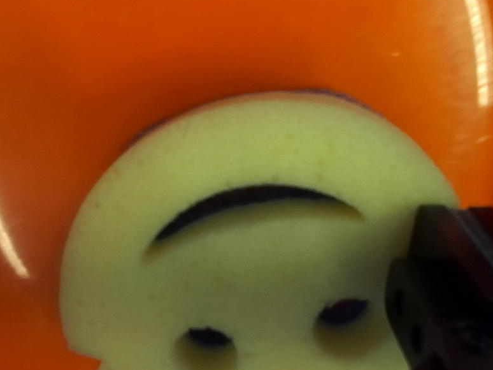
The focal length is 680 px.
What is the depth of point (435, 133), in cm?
19.3
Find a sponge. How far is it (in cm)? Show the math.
Position in the image: (246, 270)
Edge pixels: (82, 353), (445, 179)
Apparent span = sqrt((445 - 82)^2 + (353 - 179)^2) = 403 px
Actual span ≈ 9.7 cm
Distance = focal length * actual span / apparent span = 680 * 9.7 / 403 = 16.4 cm
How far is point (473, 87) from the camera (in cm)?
18.8
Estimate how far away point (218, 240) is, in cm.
16.1
